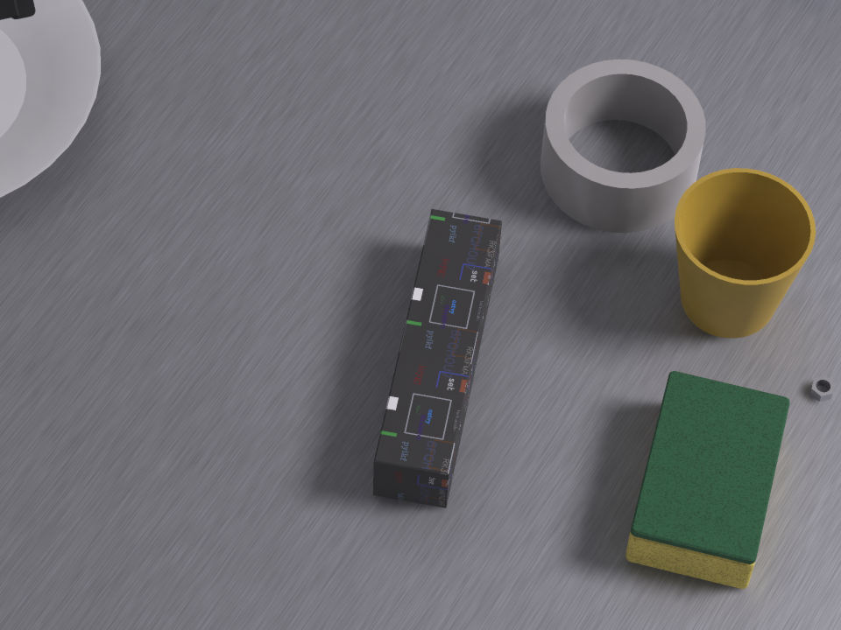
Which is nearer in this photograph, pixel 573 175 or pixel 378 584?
pixel 378 584

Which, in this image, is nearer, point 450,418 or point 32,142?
point 450,418

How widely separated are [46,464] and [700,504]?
37.9 cm

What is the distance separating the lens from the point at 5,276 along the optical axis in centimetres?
157.5

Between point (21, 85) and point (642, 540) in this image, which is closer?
point (642, 540)

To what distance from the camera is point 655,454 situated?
1.477m

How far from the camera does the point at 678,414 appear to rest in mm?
1491

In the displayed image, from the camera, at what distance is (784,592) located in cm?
147.4

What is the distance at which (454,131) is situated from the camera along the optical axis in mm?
1643

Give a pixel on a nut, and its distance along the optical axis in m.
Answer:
[822, 382], 1.546 m

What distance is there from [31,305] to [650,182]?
38.3 cm

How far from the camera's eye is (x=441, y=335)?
4.961 feet

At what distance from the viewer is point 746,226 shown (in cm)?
156.7

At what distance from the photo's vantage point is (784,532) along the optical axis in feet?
4.905

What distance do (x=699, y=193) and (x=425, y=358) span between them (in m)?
0.192

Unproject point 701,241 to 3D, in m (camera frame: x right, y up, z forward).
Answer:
(0.171, 0.045, 1.570)

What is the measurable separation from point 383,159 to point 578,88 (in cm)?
13.1

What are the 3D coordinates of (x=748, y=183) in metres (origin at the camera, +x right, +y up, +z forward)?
(0.196, 0.079, 1.541)

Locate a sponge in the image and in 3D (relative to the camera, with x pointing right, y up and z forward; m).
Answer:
(708, 479), at (0.164, -0.094, 1.469)
